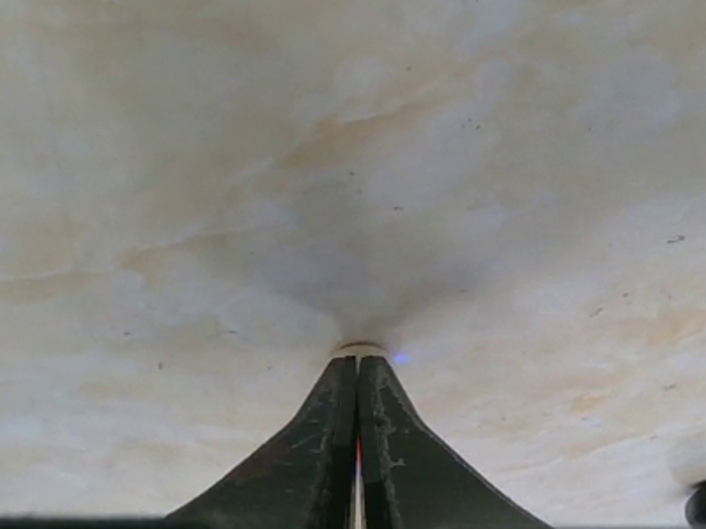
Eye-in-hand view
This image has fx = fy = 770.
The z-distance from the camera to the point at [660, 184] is 0.125 m.
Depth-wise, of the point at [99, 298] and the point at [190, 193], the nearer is the point at [190, 193].
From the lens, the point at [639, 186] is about 0.125 m away.
